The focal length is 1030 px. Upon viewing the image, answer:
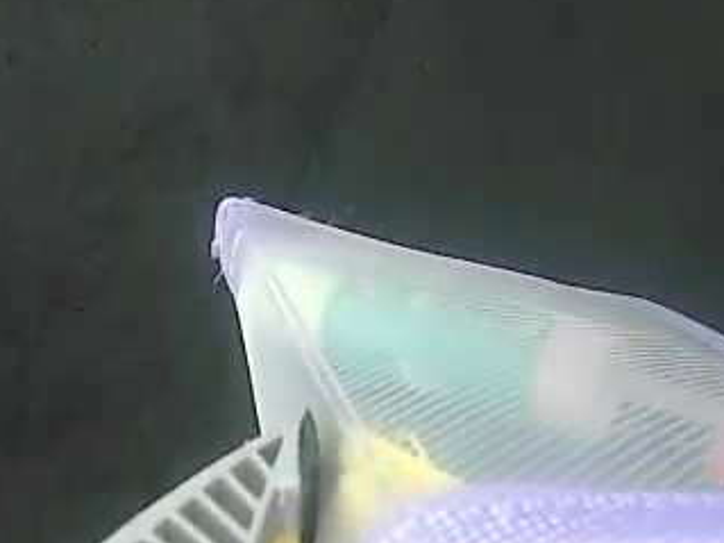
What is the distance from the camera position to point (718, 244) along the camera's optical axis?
0.311 metres

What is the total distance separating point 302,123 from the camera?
304 mm

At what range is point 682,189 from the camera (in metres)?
0.314

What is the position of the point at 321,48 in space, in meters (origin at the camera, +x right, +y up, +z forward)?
(-0.012, 0.066, 0.310)

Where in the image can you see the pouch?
(629, 425)

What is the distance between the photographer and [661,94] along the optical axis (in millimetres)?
320

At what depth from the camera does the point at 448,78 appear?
0.313 m

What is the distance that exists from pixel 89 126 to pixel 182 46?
35 millimetres

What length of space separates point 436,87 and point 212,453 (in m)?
0.126

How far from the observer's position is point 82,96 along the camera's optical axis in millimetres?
298

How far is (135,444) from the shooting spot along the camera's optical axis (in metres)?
0.280

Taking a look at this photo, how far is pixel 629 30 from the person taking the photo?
32.3 cm

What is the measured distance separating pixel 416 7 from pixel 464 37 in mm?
17

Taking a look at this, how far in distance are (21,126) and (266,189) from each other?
2.71 inches

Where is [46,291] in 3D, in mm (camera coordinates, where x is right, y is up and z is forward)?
(-85, -6, 285)
